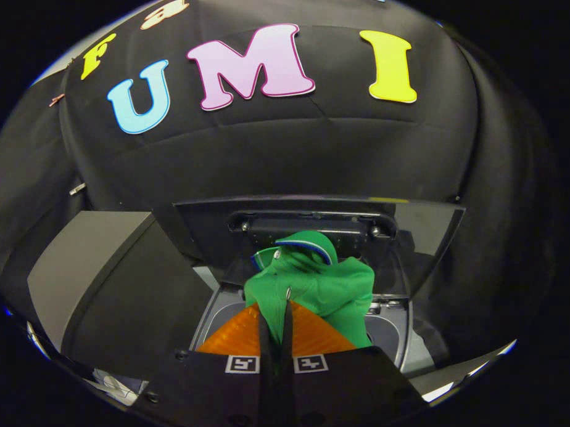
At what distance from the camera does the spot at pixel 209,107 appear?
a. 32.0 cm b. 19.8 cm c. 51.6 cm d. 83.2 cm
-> c
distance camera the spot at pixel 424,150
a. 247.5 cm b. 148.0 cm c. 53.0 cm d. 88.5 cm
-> c
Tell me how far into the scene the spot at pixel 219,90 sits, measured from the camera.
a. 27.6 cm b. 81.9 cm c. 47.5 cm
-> c
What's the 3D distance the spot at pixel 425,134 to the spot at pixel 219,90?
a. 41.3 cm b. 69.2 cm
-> b
